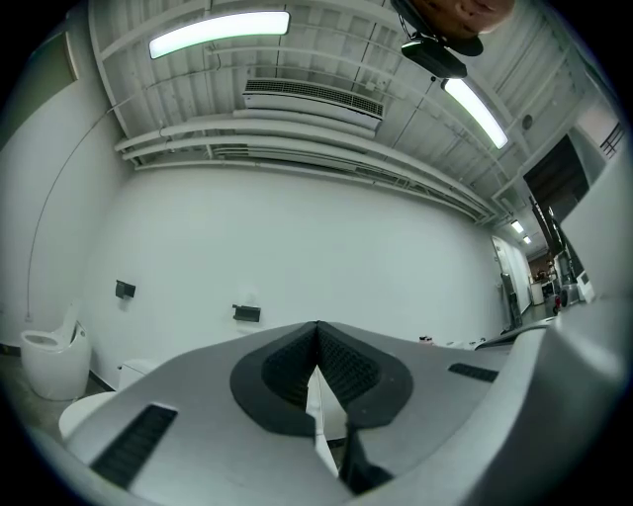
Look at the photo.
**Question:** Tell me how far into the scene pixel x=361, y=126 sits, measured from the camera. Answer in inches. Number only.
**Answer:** 46.6

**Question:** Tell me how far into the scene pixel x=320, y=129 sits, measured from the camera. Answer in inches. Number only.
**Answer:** 44.7

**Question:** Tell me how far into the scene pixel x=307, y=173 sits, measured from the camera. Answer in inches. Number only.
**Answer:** 63.4

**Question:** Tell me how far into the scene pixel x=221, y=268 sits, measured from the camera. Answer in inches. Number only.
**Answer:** 39.9

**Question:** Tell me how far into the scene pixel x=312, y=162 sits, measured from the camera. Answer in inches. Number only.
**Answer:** 61.0

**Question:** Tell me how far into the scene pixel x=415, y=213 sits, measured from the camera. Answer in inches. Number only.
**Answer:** 68.2

